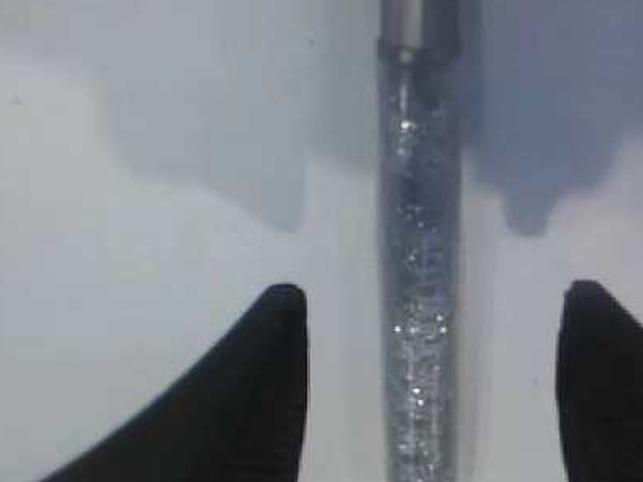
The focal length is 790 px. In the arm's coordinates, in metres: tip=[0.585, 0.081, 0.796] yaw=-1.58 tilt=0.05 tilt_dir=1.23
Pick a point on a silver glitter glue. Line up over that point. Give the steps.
Silver glitter glue: at (421, 251)
Where the gripper would land: (437, 258)
Error right in the picture ≈ -0.003 m
Error up in the picture ≈ 0.001 m
Picture right, in the arm's axes = (cos(yaw), sin(yaw)) = (cos(-1.58), sin(-1.58)) = (-0.009, -1.000)
Picture up, in the arm's axes = (-sin(yaw), cos(yaw)) = (1.000, -0.009)
Move = error right × picture right + error up × picture up = -0.003 × (-0.009, -1.000) + 0.001 × (1.000, -0.009) = (0.001, 0.003) m
Target = tip + move = (0.585, 0.081) + (0.001, 0.003) = (0.586, 0.084) m
Distance to move = √(0.001² + 0.003²) = 0.003 m
Lined up already (within 0.02 m)? 0.003 < 0.02, so yes
